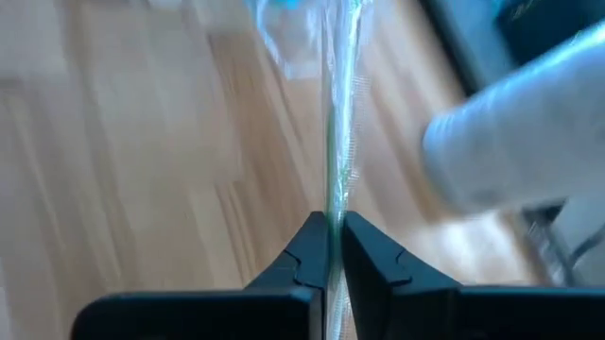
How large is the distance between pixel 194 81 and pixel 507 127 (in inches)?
9.33

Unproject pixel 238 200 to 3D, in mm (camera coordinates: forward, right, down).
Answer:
(201, -46, 20)

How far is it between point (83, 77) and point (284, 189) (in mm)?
141

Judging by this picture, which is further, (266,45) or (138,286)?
(266,45)

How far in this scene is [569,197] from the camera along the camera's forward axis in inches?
9.03

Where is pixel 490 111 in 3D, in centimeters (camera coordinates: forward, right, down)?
(25.3, 15.1, -4.9)

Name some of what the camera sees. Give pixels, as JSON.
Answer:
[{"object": "wrapped toothbrush", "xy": [337, 104]}]

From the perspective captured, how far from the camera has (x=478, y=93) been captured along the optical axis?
36.2 cm

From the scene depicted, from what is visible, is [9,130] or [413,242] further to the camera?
[413,242]

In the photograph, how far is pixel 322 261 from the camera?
0.07 m

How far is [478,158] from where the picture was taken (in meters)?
0.26

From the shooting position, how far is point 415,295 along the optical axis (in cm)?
5.0

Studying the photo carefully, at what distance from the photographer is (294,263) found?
0.07m

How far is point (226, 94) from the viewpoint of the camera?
221 mm

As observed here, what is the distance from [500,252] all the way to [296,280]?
1.051 feet

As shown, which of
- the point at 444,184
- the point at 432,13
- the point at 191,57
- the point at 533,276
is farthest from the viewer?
the point at 432,13

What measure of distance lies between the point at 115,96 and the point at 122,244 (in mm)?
89

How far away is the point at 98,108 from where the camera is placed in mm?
179
